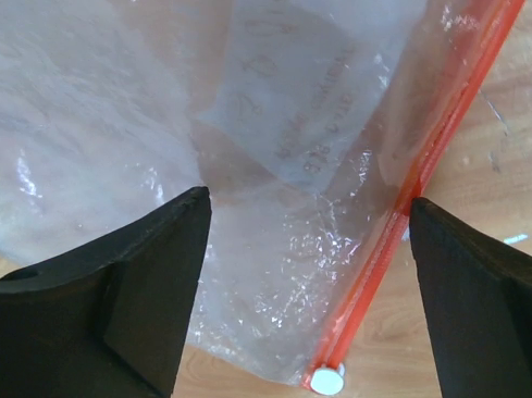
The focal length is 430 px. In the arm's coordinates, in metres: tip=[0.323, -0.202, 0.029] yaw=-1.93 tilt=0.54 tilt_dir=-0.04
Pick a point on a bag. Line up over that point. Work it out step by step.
Bag: pixel (283, 47)
Going straight down, the gripper lands at: (315, 184)
Gap right in the image ≈ -0.012 m
Gap up in the image ≈ 0.051 m
Image right, in the arm's axes = (cos(yaw), sin(yaw)) = (cos(-1.93), sin(-1.93)) = (-0.352, -0.936)
Image up, in the arm's axes = (-sin(yaw), cos(yaw)) = (0.936, -0.352)
Move = gap right · image right + gap up · image up = -0.012 · (-0.352, -0.936) + 0.051 · (0.936, -0.352) = (0.052, -0.007) m
Target = tip + move = (0.323, -0.202) + (0.052, -0.007) = (0.375, -0.209) m
Distance to move = √(0.052² + (-0.007)²) = 0.052 m
Lined up already (within 0.02 m)? 0.052 ≥ 0.02, so no
